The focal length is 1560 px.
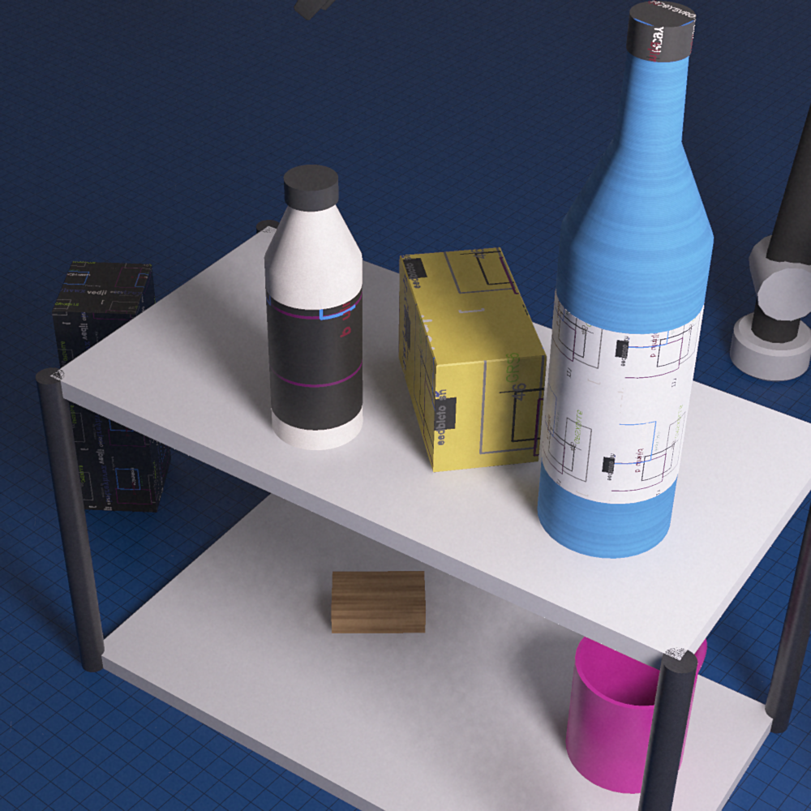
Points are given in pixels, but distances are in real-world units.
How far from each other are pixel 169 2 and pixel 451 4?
0.385m

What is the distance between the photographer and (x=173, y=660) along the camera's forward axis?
1.135 metres

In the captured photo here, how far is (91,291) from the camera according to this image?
1.189 metres

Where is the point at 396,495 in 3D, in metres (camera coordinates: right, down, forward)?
(-0.005, 0.052, 0.904)

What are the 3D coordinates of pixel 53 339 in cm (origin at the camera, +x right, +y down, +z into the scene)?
(-33.5, -6.3, 148.3)

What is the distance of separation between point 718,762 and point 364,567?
1.021ft

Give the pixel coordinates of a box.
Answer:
(470,359)

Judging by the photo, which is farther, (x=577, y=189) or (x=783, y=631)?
(x=577, y=189)

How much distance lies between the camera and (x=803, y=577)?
3.336ft

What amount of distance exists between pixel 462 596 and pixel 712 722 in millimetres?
212

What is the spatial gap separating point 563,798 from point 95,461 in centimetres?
46.8

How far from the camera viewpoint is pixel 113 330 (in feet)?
3.860

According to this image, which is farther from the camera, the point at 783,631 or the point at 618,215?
the point at 783,631

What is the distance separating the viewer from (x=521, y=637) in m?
1.157

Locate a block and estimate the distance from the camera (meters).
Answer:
[378, 602], 1.152 meters

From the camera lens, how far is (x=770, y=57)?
79.31 inches

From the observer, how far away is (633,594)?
2.757 feet

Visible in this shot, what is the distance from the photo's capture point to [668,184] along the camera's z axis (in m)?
0.742

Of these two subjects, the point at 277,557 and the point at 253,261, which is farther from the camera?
the point at 277,557
